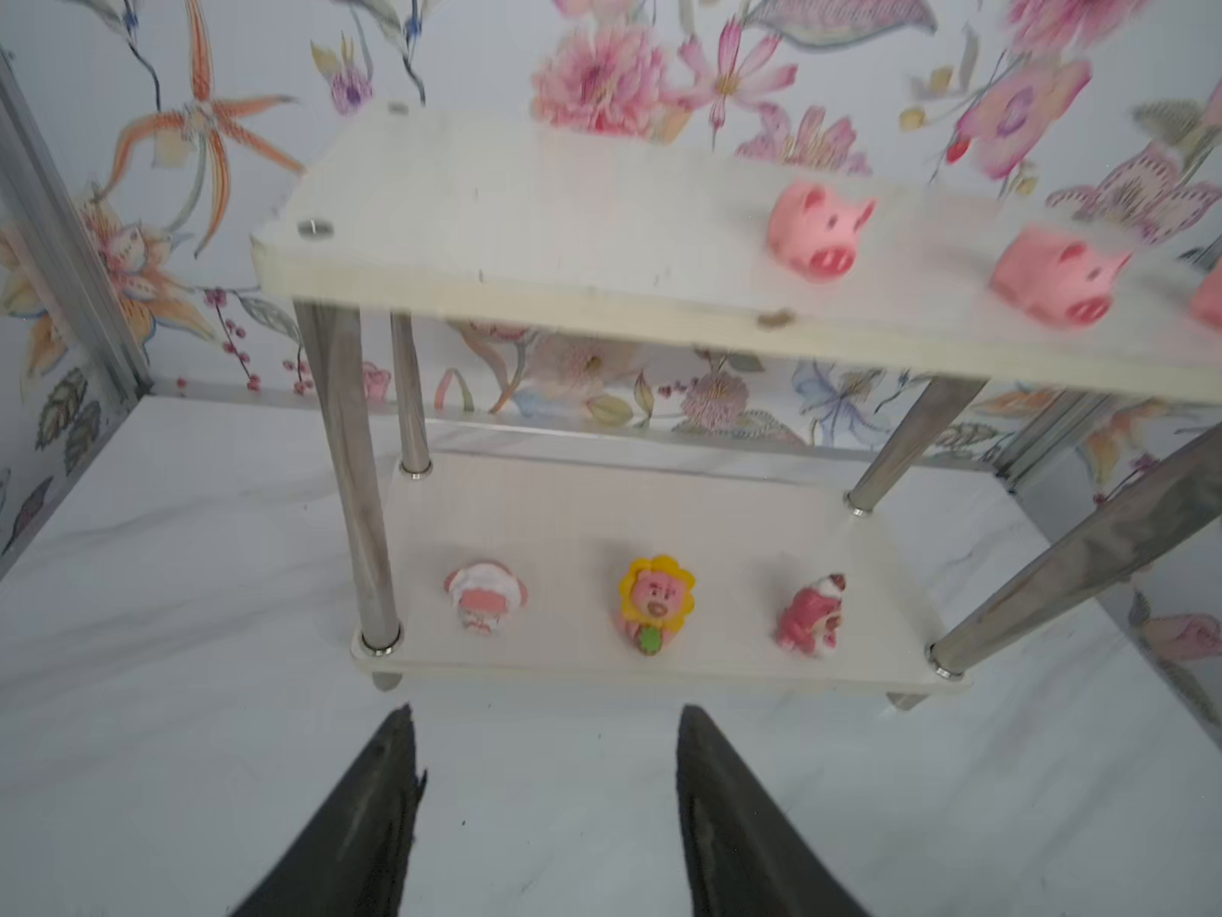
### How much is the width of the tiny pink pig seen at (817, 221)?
3.8 cm

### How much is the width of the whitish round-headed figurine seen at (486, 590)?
4.6 cm

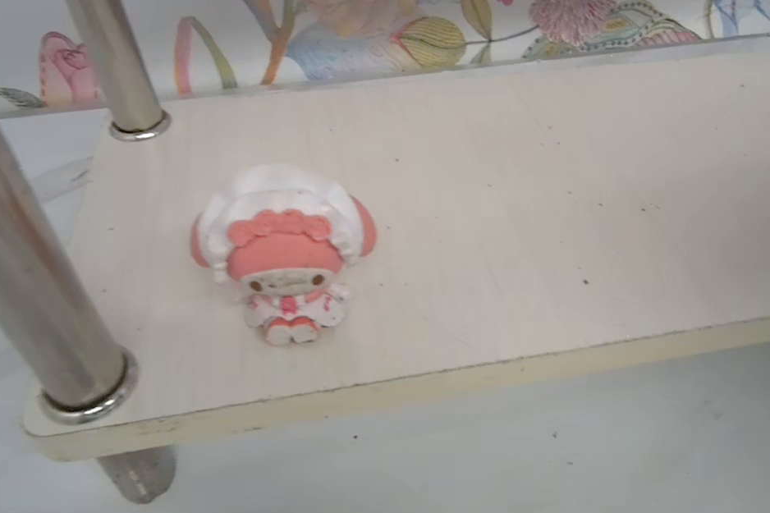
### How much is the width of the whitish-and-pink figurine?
4.3 cm

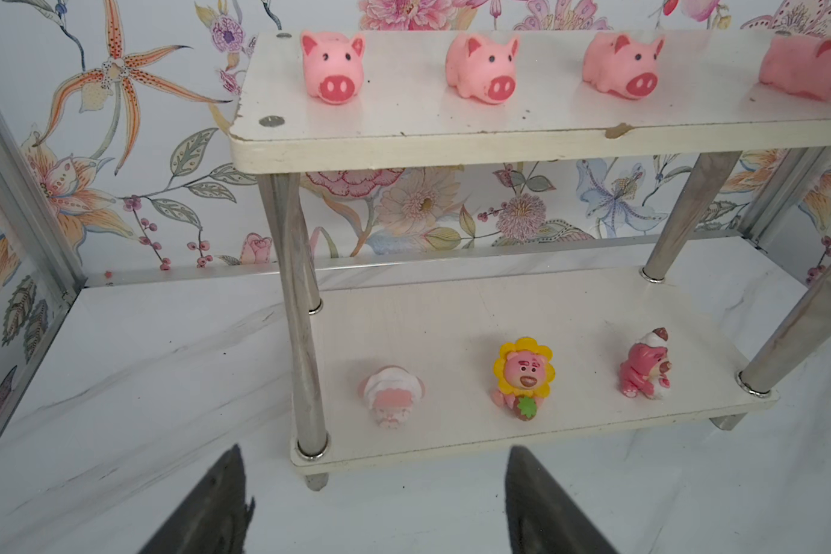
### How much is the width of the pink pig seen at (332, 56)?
2.9 cm

